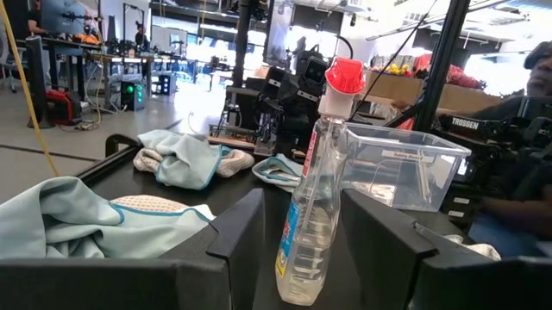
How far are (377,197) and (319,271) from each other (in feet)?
1.062

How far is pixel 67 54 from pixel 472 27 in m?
6.216

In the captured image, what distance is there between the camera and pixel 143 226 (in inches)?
13.99

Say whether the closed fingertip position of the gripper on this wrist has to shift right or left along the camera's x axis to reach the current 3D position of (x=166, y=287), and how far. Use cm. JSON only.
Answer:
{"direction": "left", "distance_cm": 2.4}

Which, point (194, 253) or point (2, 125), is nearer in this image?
point (194, 253)

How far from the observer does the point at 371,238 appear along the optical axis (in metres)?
0.080

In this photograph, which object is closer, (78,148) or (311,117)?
(311,117)

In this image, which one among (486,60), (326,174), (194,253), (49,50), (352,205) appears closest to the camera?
(194,253)

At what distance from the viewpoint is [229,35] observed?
15.959 feet

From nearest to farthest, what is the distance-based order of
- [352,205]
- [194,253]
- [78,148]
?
1. [194,253]
2. [352,205]
3. [78,148]

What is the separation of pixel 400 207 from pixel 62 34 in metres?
4.410

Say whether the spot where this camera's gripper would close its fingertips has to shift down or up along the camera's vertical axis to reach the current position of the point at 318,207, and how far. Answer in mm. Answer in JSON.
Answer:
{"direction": "down", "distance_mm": 29}

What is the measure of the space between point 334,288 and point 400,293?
320mm

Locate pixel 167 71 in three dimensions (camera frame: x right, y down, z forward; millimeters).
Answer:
(-2098, -1646, 5282)

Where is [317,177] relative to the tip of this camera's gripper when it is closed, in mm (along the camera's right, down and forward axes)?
(28, 0, 159)

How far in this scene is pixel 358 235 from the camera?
89 millimetres

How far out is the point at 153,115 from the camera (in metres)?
4.459

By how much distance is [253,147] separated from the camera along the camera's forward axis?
0.829 metres

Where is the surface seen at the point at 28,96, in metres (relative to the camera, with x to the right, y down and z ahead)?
(-0.915, -0.226, 1.014)

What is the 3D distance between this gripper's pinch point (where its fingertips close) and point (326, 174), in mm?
163

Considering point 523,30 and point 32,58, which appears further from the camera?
point 523,30

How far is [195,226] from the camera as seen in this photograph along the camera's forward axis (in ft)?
1.210

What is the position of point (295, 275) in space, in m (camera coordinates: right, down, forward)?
(0.019, 0.127, 0.301)

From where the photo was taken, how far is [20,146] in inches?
102.33

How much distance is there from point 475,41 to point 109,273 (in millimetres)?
6264

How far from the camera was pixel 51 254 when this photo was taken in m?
0.293

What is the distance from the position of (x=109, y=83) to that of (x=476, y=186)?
4.737 meters
